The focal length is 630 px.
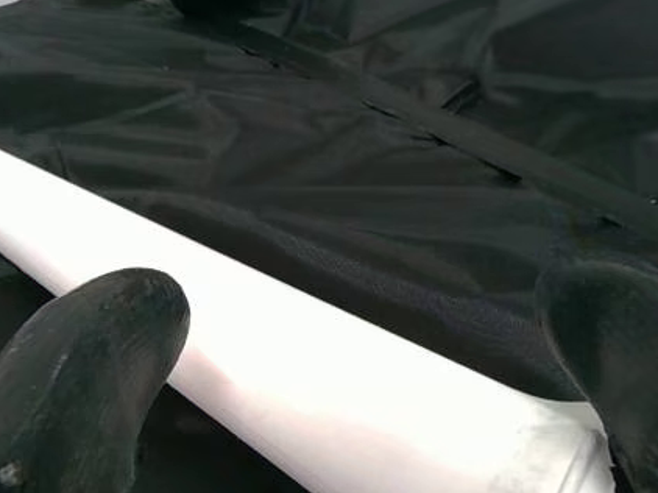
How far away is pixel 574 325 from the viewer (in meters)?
0.090

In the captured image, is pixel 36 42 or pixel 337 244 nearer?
pixel 337 244

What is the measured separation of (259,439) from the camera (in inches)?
4.71

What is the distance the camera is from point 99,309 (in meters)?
0.076

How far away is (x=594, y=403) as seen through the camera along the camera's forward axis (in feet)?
0.287

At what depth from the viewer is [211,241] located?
0.556ft

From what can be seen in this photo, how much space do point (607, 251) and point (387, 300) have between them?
0.056m

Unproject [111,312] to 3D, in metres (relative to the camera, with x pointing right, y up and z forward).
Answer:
(-0.027, -0.008, 0.078)

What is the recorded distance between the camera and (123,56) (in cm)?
27.8

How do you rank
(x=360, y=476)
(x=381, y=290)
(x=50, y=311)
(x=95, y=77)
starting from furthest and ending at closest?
(x=95, y=77), (x=381, y=290), (x=360, y=476), (x=50, y=311)

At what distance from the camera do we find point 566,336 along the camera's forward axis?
0.302 feet

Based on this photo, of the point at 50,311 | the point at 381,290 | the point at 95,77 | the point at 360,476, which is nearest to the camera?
the point at 50,311

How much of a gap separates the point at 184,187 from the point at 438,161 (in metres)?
0.078

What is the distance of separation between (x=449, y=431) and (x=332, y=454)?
0.073 feet

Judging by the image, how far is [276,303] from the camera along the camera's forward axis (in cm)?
13.1

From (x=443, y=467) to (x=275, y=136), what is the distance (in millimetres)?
142

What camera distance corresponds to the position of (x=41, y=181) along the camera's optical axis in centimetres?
17.5

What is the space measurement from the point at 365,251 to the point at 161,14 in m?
0.226

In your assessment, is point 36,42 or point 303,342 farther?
point 36,42

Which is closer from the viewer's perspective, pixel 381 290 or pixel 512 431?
pixel 512 431

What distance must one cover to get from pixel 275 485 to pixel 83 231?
3.12 inches

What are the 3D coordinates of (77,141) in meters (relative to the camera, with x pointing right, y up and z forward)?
(-0.090, 0.038, 0.220)

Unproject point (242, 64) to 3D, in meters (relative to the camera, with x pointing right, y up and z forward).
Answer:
(-0.037, 0.078, 0.266)
